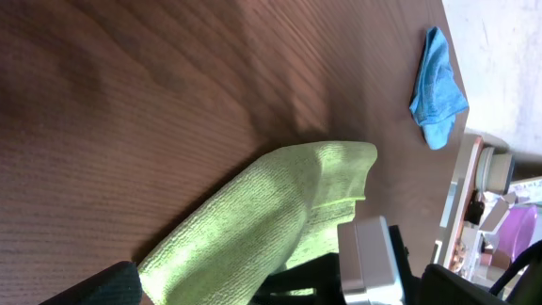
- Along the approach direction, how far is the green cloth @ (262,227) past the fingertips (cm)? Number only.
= 11.0
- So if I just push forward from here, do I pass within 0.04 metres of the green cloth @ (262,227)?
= no
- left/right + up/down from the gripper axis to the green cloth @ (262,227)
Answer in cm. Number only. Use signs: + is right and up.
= [-1.0, -6.2]
